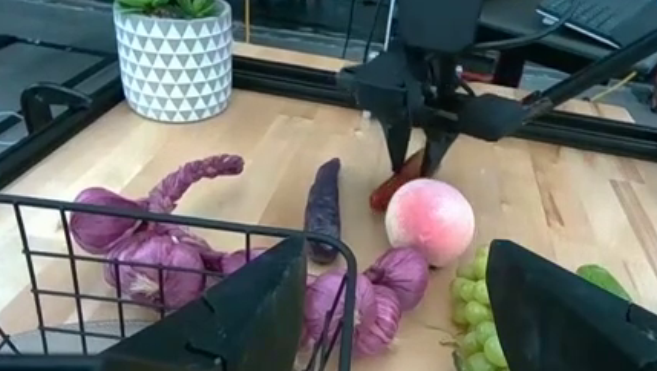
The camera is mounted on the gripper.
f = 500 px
The spot at [651, 206] has a depth from the camera of 22 inches.
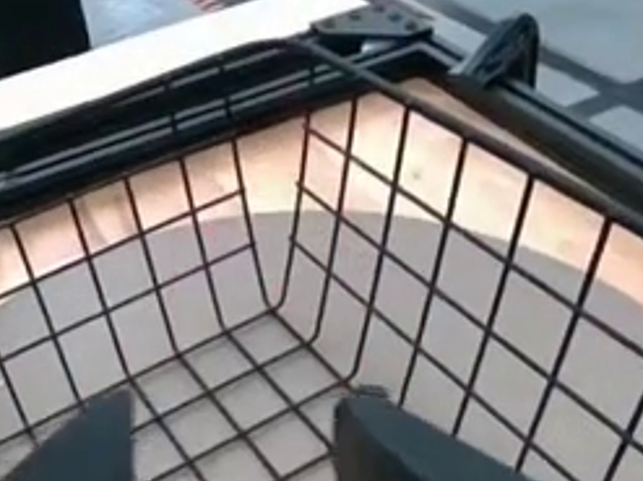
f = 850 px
The spot at [357, 435] has a depth from the camera of 4 inches.
